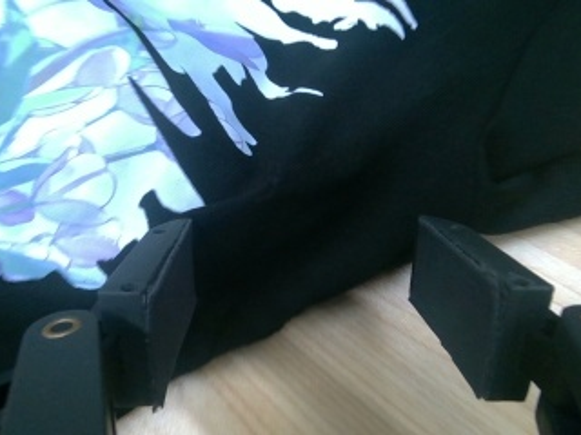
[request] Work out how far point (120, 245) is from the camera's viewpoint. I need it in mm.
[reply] Around 125 millimeters.
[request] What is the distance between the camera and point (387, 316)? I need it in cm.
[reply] Roughly 12.9 centimeters from the viewpoint.
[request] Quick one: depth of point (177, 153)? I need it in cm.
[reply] Around 14.2 centimeters.
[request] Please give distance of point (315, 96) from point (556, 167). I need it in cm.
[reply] It's about 8.7 centimeters.
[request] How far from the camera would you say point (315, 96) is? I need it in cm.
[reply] Looks like 14.7 centimeters.
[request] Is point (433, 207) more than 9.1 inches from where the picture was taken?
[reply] no
